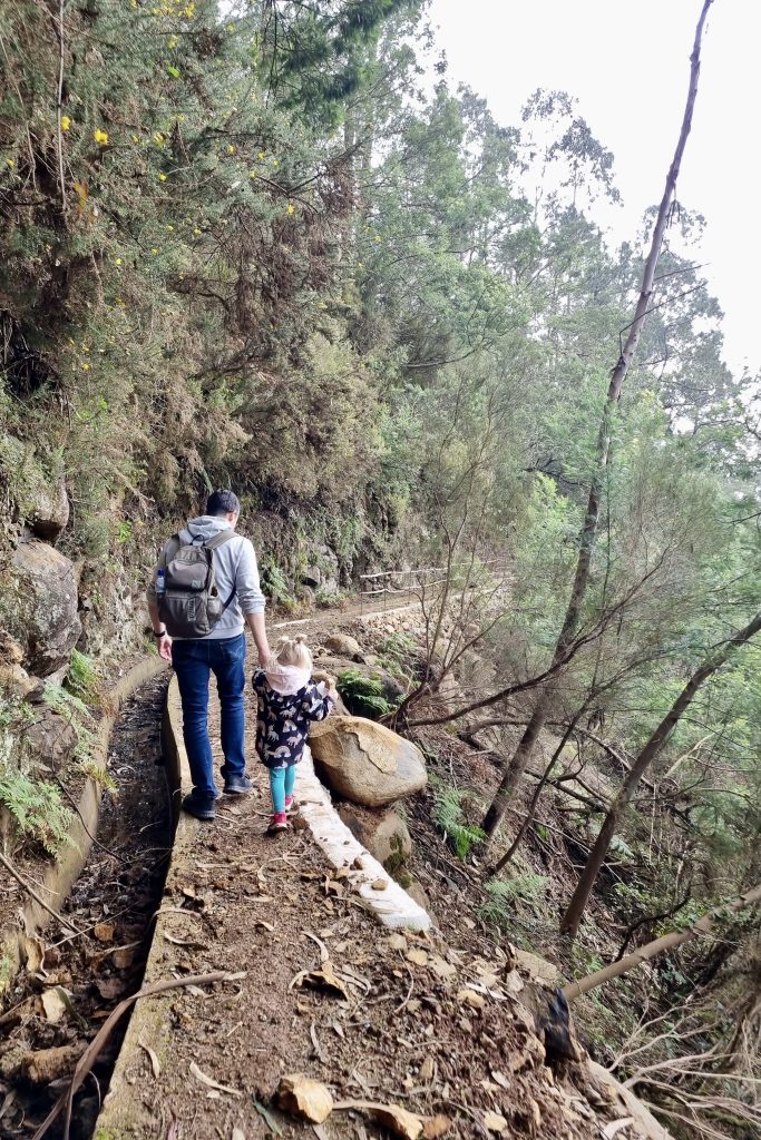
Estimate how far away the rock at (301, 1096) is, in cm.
226.8
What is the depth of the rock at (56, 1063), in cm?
259.8
